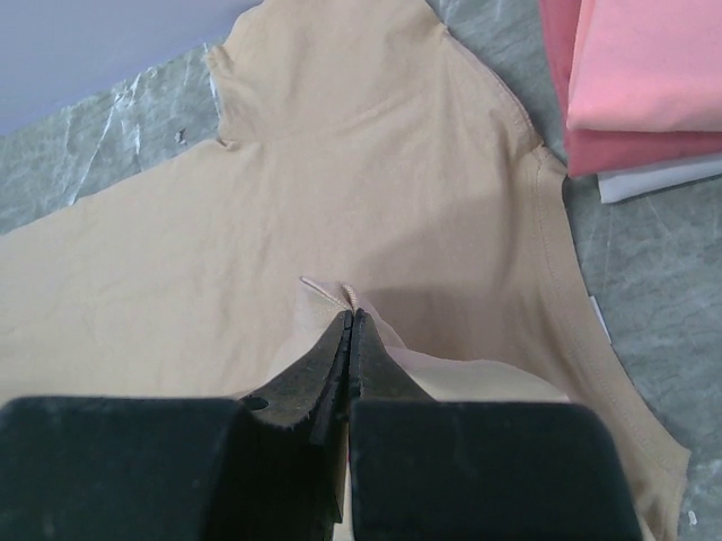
For this photo, is the spot at (612,417) or the spot at (191,227) closer to the camera? The spot at (612,417)
how far between the spot at (107,234) and the spot at (602,335)
(in inches) 17.4 inches
dist the spot at (570,330) to the spot at (612,417)? (in inches) 2.2 inches
